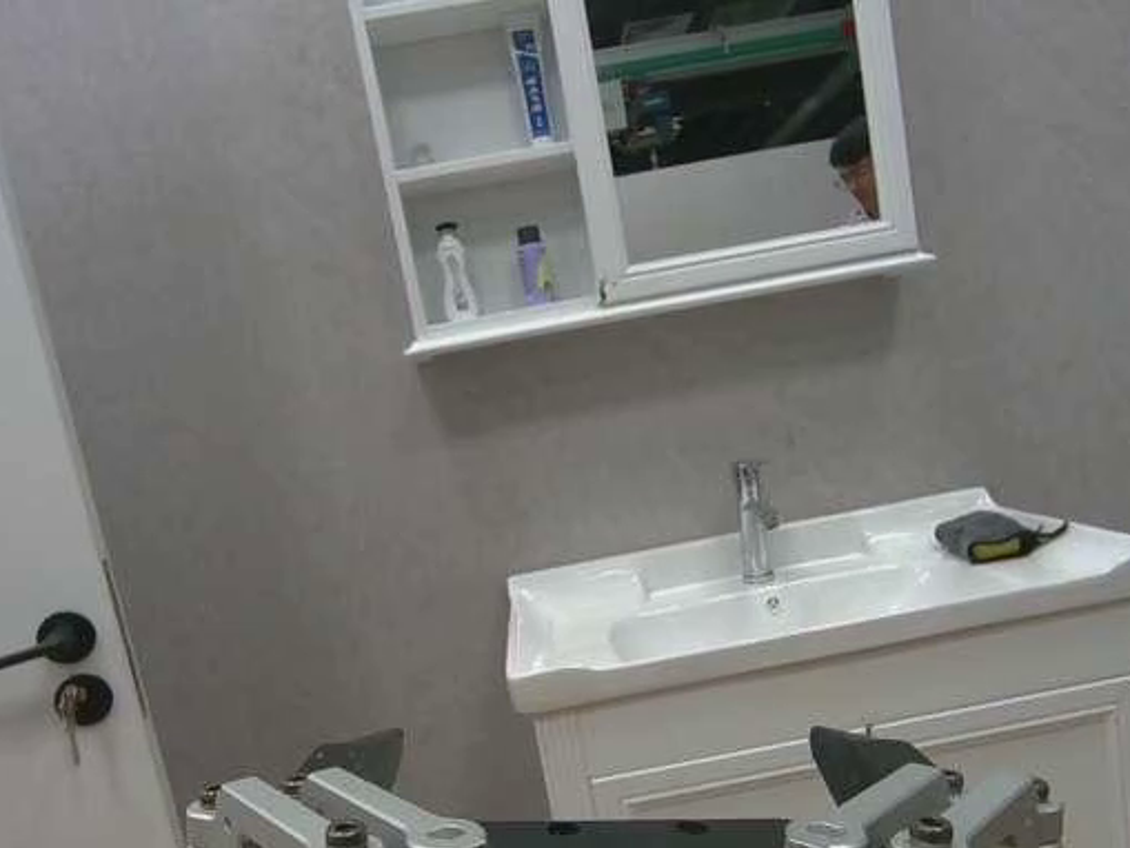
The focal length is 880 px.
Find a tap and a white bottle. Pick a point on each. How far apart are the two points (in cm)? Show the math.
Tap: pixel (760, 567), depth ≈ 29.3 cm
White bottle: pixel (458, 294), depth ≈ 28.1 cm
Gap across the image ≈ 13.3 cm
Depth gap = 29.3 - 28.1 = 1.2 cm
Total distance = √(gap across the image² + depth gap²) = √(13.3² + 1.2²) = 13.4 cm
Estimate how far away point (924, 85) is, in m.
0.288
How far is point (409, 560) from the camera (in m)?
0.300
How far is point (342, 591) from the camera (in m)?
0.300
